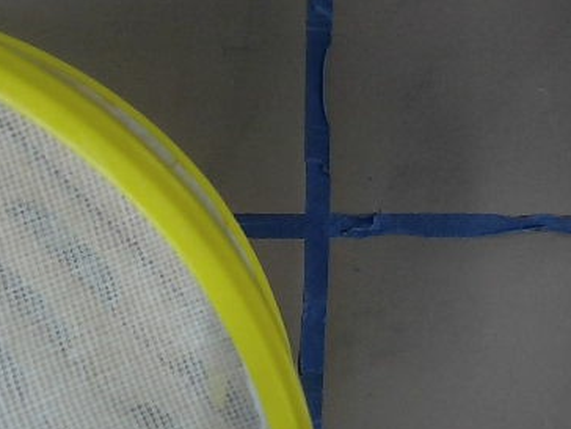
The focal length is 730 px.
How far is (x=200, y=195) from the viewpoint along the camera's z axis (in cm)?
13.3

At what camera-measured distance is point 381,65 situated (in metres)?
0.293

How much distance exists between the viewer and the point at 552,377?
0.316 m

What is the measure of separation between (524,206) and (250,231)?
0.113 metres

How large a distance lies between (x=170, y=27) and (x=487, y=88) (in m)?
0.127

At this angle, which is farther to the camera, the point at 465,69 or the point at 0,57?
the point at 465,69

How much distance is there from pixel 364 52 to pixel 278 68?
3.4cm

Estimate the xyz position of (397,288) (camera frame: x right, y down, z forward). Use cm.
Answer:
(4.6, 3.1, 30.4)

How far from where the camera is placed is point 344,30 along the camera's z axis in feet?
0.951

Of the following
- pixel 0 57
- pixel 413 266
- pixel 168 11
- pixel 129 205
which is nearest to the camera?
pixel 0 57

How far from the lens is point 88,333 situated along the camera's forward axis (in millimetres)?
160

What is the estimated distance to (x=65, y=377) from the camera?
16.1cm

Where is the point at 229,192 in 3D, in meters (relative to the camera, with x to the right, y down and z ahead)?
(-0.022, -0.009, 0.291)

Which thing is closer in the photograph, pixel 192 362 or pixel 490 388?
pixel 192 362

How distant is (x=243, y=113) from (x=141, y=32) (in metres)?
0.049

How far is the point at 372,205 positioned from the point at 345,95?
1.77 inches

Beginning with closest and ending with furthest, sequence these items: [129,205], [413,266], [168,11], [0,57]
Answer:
[0,57], [129,205], [168,11], [413,266]

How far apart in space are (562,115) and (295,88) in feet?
0.357

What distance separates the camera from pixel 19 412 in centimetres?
16.1

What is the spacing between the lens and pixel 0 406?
0.161 m

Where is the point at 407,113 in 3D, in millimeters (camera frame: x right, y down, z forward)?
(48, -40, 296)

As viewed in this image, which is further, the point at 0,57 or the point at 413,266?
the point at 413,266

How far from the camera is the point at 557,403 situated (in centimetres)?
31.7
